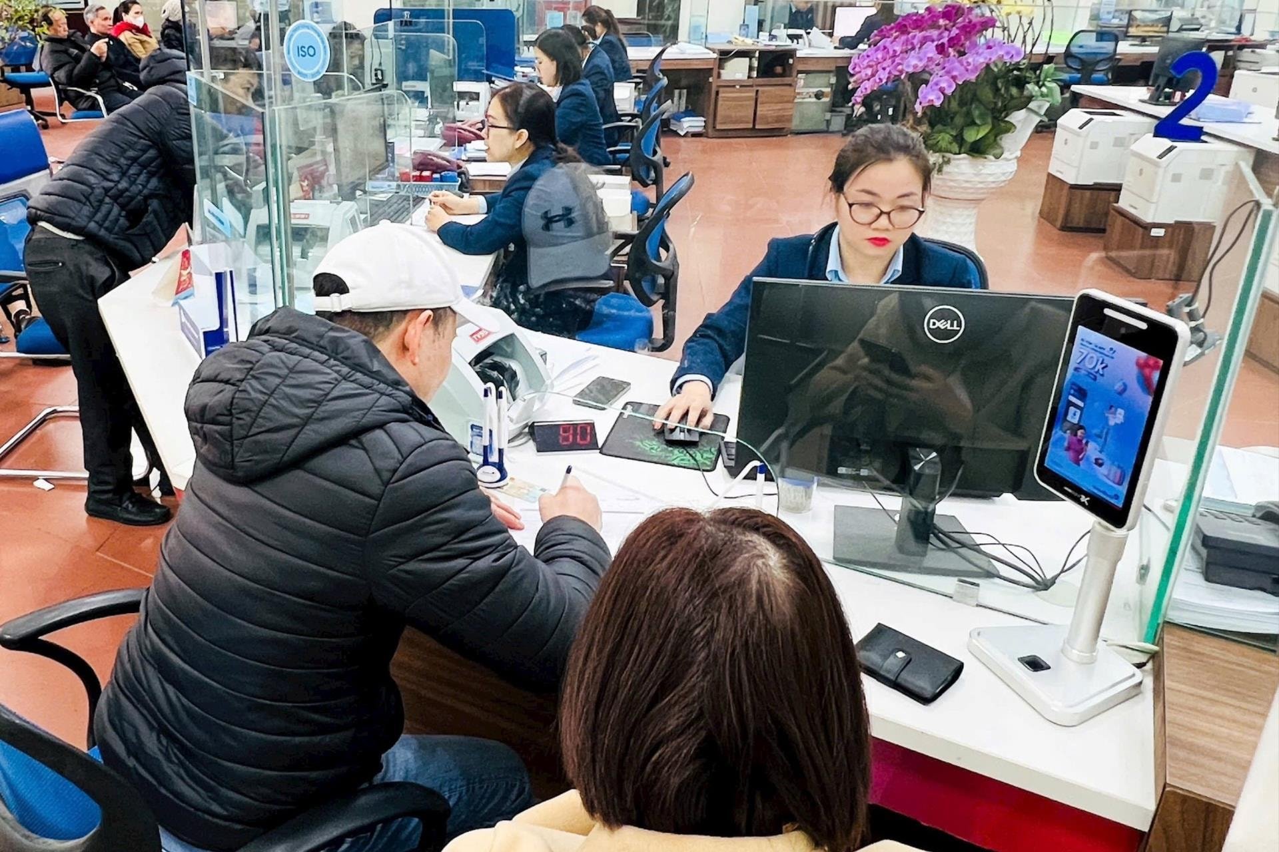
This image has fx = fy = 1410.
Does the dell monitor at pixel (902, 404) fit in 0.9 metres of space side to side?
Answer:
yes
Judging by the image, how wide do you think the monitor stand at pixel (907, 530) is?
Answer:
0.20 metres
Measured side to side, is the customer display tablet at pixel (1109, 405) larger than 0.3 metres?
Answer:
no
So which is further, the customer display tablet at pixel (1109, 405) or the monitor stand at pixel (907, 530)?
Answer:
the monitor stand
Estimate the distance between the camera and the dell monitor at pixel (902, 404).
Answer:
1.98 metres
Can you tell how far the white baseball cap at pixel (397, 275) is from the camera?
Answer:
1.86 metres
